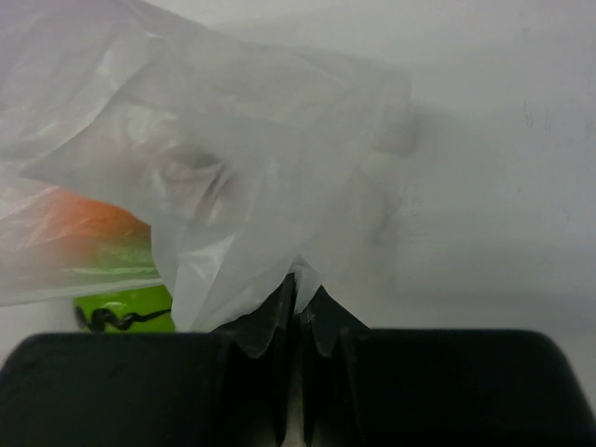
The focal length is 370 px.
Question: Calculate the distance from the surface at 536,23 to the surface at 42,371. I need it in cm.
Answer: 30.0 cm

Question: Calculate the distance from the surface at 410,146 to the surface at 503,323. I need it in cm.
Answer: 12.6 cm

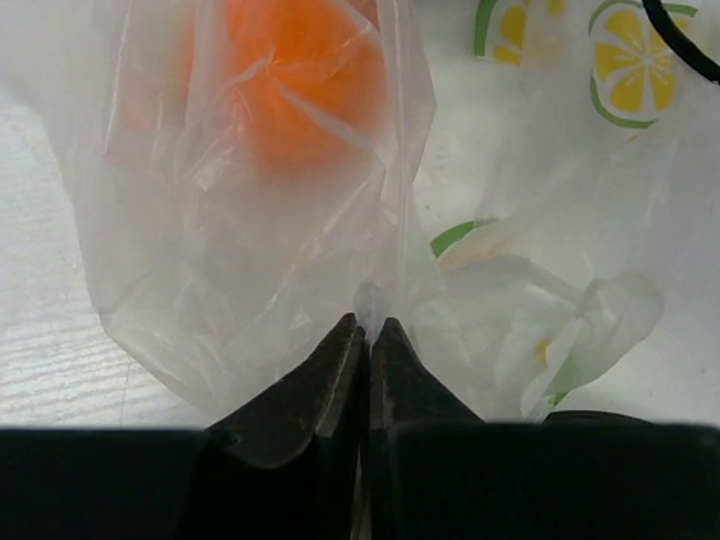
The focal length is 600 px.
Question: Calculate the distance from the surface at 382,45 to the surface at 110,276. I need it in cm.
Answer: 17.0 cm

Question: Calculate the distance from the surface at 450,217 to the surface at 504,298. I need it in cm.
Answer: 4.8 cm

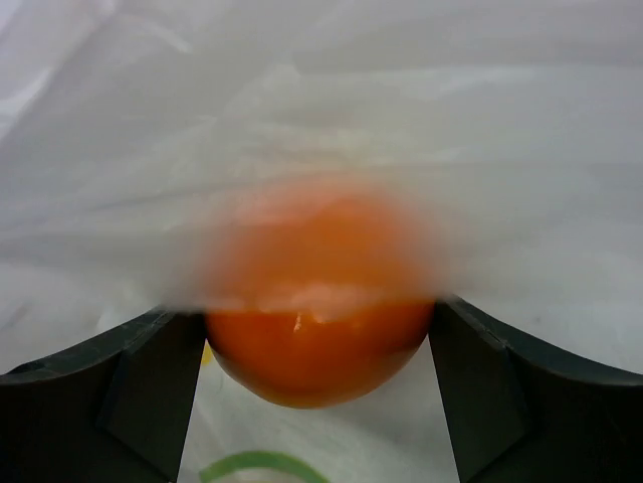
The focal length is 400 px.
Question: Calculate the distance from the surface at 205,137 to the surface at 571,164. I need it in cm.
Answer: 18.3 cm

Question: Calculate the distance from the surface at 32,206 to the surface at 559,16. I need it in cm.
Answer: 30.2 cm

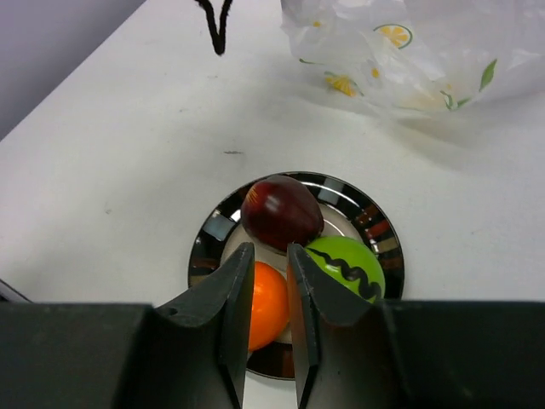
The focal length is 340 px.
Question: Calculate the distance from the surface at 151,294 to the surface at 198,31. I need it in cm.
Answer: 48.3 cm

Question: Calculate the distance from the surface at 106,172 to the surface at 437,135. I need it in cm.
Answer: 44.9 cm

